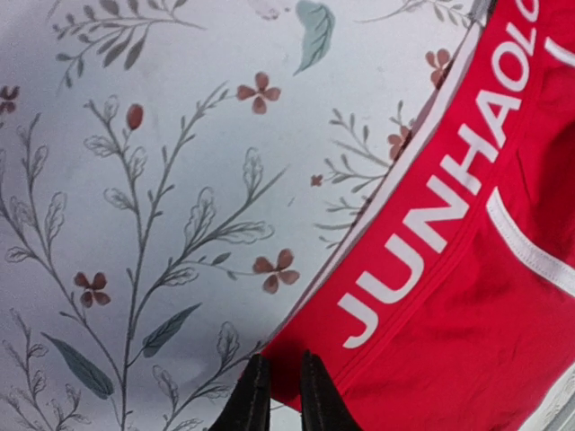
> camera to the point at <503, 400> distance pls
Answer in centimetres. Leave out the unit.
11.4
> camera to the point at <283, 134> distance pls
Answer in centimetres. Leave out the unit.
8.9
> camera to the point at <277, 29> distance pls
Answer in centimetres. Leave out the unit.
8.5
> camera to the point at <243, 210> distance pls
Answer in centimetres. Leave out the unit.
9.0
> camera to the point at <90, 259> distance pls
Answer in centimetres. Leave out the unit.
8.5
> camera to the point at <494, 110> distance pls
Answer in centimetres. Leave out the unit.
9.3
